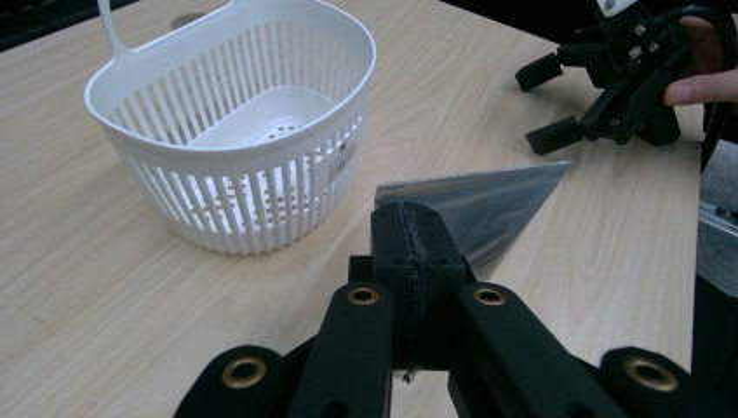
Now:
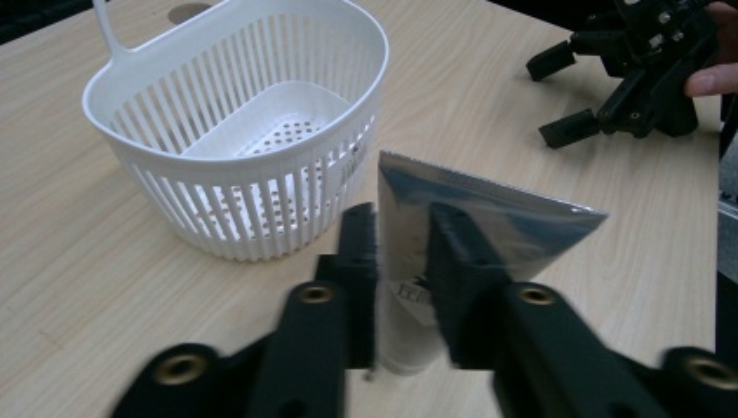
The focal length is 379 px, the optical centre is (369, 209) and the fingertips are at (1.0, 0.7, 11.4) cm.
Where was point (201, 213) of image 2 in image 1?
[195, 209]
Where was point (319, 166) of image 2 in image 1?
[307, 160]
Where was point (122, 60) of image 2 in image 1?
[124, 59]
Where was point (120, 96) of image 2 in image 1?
[121, 93]
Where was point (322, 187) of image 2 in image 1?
[310, 183]
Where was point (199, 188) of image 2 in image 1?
[193, 182]
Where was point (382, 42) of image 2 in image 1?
[369, 45]
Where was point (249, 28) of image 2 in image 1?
[247, 35]
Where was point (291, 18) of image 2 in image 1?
[287, 26]
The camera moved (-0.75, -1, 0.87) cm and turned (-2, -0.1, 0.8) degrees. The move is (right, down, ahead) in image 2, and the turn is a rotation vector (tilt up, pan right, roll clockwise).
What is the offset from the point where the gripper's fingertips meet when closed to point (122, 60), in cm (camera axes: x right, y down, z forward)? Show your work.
Match in image 1: (124, 59)
Lens distortion: small
With the camera's turn undone = (124, 59) rotated by (2, 0.1, -0.8) degrees = (119, 47)
Shift in y = 47 − 60 = -13 px
Pixels from centre = 47 − 209 = -162 px
Depth = (focal length × move down − pixels from centre × move ahead) / shift = (379 × (-1) − (-162) × 0.87) / (-13) = (-379 − (-140.94)) / (-13) = -238.06 / (-13) = 18.3 cm
Right of the camera = (x − centre x) × depth / focal length = (122 − 369) × 18.3 / 379 = -11.9 cm
Down from the camera = (y − centre y) × depth / focal length = (60 − 209) × 18.3 / 379 = -7.2 cm
From the fingertips = (right, down, depth) − fingertips = (-11.9, -7.2, 18.3) − (1.0, 0.7, 11.4) = (-12.9, -7.9, 6.9) cm
Would the fingertips close on that exact spot? no
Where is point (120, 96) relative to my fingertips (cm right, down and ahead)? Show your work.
Match in image 1: (121, 93)
Lens distortion: small
With the camera's turn undone = (121, 93) rotated by (2, 0.1, -0.8) degrees = (117, 82)
Shift in y = 82 − 96 = -14 px
Pixels from centre = 82 − 209 = -127 px
Depth = (focal length × move down − pixels from centre × move ahead) / shift = (379 × (-1) − (-127) × 0.87) / (-14) = (-379 − (-110.49)) / (-14) = -268.51 / (-14) = 19.2 cm
Right of the camera = (x − centre x) × depth / focal length = (120 − 369) × 19.2 / 379 = -12.6 cm
Down from the camera = (y − centre y) × depth / focal length = (96 − 209) × 19.2 / 379 = -5.7 cm
From the fingertips = (right, down, depth) − fingertips = (-12.6, -5.7, 19.2) − (1.0, 0.7, 11.4) = (-13.6, -6.4, 7.8) cm
Would the fingertips close on that exact spot? no
